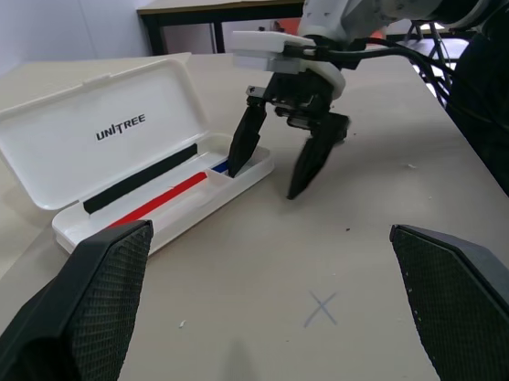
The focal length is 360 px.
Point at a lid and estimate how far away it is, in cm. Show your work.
Pixel: (71, 142)
Edge pixels: (9, 167), (198, 99)
Size in the image = √((198 - 9)² + (167 - 99)²) = 201 px
True size ≈ 17.9 cm
Distance = focal length · true size / size in the image = 360 · 17.9 / 201 = 32.1 cm
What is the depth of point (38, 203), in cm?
28.0
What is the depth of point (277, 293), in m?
0.22
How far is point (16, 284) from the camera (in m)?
0.25
